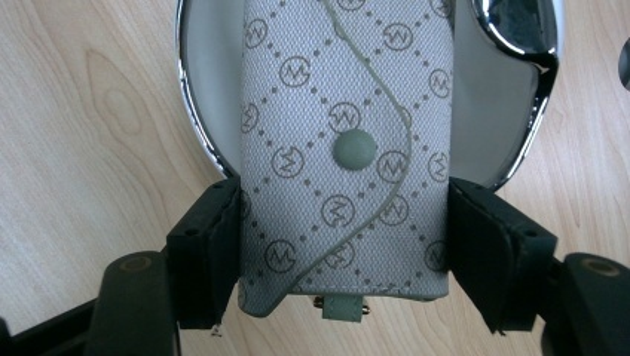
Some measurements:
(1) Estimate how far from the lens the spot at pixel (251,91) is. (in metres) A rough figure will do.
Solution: Around 0.09 m.
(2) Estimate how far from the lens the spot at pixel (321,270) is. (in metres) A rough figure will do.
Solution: Around 0.09 m.
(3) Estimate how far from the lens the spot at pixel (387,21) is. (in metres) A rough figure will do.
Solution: Around 0.08 m.
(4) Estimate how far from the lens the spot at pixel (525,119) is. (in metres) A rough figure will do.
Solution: Around 0.11 m.
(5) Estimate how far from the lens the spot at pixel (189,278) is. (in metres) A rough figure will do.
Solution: Around 0.07 m.
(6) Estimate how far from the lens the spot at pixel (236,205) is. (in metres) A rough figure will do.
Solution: Around 0.08 m.
